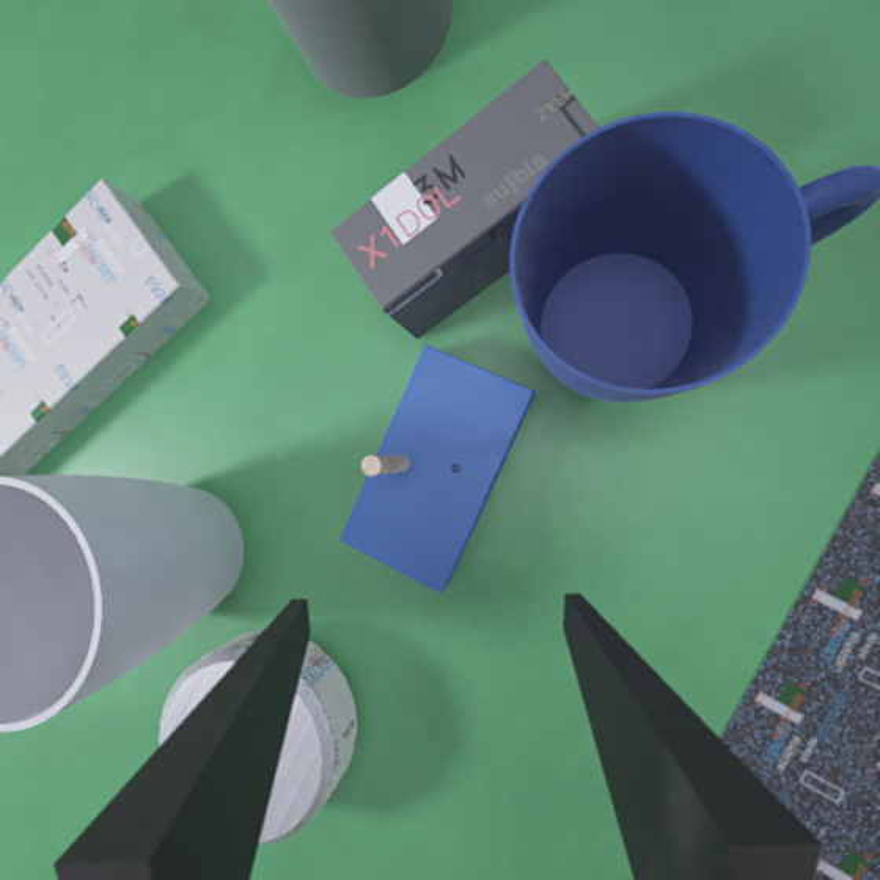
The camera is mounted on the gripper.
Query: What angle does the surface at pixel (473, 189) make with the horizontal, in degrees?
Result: 0
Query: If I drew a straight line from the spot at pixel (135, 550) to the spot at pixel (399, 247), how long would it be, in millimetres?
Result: 145
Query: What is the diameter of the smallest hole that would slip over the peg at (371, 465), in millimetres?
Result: 7
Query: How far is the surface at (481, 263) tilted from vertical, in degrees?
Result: 0
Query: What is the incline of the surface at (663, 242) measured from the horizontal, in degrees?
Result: 83
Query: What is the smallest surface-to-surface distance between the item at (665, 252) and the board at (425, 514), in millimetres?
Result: 10
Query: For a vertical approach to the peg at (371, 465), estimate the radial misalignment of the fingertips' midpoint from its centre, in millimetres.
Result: 51
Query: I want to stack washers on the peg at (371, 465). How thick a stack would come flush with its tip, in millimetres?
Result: 40
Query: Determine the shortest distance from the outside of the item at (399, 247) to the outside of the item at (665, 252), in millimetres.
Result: 10
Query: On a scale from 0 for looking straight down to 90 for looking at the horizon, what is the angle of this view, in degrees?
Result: 12
